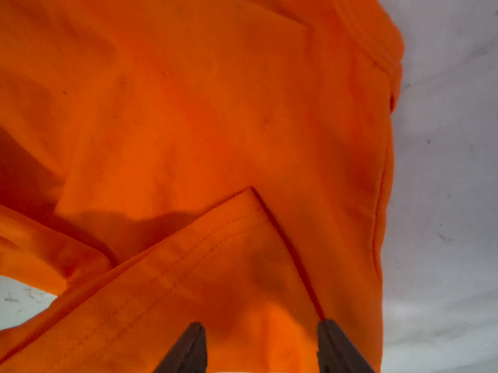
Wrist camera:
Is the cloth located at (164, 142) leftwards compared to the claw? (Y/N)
Y
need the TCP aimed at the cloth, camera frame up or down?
Up
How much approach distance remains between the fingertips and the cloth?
Around 51 mm
